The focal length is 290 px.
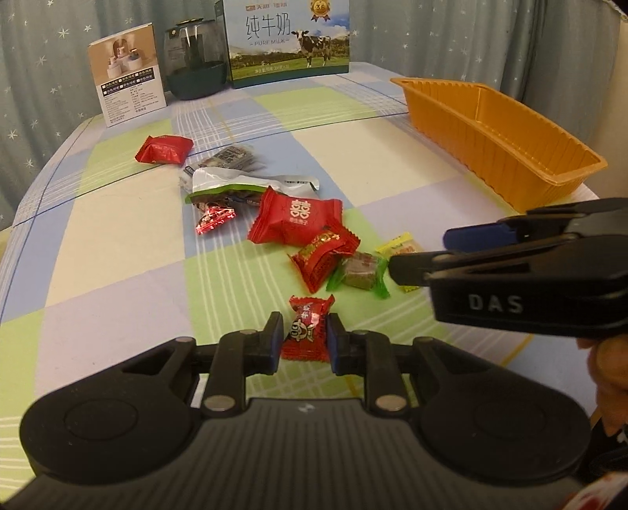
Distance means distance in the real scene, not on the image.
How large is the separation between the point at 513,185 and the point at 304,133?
0.256 meters

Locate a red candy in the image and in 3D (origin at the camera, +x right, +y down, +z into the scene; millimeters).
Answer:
[305,330], at (0, 43, 149)

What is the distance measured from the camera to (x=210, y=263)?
0.693 feet

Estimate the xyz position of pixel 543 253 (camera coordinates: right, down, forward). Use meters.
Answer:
(0.084, 0.002, 0.079)

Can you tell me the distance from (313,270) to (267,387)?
8.0 centimetres

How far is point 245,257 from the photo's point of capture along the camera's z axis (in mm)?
215

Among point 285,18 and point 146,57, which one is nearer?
point 146,57

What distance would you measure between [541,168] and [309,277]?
386 millimetres

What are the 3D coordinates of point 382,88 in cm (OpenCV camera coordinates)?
(14.9, -31.3, 50.1)

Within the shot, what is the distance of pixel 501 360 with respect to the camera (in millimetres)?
147

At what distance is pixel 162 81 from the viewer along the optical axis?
472mm

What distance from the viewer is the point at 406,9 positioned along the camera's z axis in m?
0.663

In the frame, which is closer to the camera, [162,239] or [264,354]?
[264,354]

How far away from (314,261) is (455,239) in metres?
0.095

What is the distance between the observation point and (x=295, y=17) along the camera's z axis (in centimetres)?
46.1

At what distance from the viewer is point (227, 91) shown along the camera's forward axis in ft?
1.679

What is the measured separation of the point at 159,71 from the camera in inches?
17.16

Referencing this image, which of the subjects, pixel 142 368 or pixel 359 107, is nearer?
pixel 142 368
